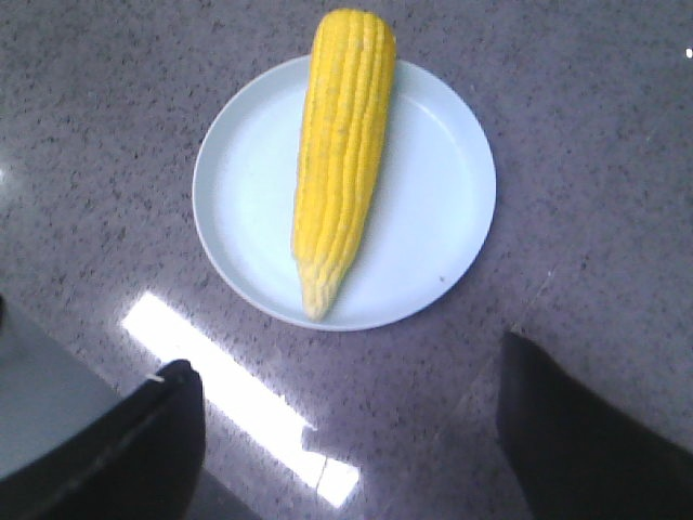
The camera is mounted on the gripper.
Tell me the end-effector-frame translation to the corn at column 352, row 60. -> Right by 0.1 centimeters, then up by 6.4 centimeters, then forward by 21.7 centimeters
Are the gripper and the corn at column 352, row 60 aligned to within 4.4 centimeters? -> Nope
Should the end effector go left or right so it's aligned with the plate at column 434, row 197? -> Right
